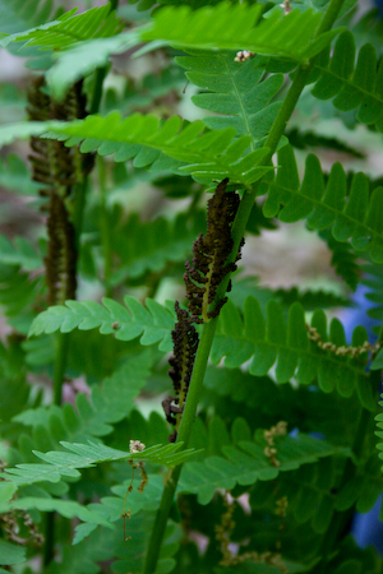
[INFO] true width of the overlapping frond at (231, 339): 2.7 cm
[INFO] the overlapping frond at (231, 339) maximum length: 12.5 cm
